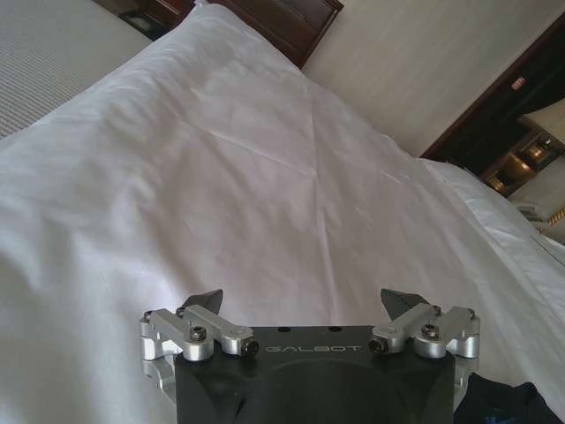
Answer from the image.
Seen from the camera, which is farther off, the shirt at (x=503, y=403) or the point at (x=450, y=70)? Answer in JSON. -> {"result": "point at (x=450, y=70)"}
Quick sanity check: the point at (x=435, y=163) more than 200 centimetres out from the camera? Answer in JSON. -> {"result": false}
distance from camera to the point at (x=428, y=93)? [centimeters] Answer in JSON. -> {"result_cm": 311.7}
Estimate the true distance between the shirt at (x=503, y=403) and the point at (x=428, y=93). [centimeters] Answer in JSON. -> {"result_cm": 321.1}
